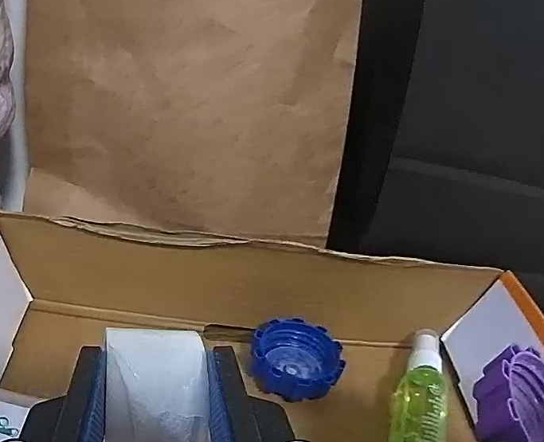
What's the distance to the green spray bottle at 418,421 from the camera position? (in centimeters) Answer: 22.8 cm.
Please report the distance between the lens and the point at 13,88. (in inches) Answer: 11.0 in.
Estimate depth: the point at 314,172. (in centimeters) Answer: 30.2 cm.
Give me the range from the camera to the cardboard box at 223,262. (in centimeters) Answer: 26.9 cm.
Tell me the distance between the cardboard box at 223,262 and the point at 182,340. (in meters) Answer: 0.148 m.
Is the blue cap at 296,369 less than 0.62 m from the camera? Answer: Yes.
